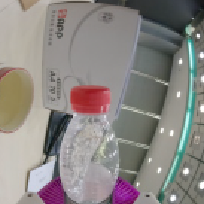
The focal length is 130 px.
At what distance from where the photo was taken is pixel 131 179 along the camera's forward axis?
5249mm

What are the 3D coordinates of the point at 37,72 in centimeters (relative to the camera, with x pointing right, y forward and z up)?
(-16.2, 30.4, 8.3)

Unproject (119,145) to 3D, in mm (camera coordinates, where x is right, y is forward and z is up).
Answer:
(772, 5206, -1777)

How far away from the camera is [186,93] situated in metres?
3.150

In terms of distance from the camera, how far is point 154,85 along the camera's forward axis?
4.877m

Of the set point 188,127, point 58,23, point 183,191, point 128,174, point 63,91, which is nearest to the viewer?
point 58,23

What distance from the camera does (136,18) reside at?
22.8cm

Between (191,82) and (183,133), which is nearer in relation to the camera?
(183,133)

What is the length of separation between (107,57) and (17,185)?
1.378 feet

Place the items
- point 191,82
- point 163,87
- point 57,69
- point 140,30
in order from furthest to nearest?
point 163,87 > point 140,30 > point 191,82 > point 57,69

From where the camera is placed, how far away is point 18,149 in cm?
26.9

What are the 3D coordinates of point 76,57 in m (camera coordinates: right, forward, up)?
(-0.056, 0.288, 0.106)

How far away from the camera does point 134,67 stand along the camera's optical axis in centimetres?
486.3

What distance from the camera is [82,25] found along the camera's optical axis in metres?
0.252

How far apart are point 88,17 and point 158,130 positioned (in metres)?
5.129

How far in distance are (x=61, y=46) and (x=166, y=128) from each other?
4.531m

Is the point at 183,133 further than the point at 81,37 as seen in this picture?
Yes

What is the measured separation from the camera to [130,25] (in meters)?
0.237

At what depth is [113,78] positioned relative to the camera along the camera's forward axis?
296mm

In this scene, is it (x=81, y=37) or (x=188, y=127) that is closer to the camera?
(x=81, y=37)

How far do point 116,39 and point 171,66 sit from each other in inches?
214.07

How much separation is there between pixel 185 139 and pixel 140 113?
2.406 meters

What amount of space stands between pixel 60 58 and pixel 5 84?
0.667 feet
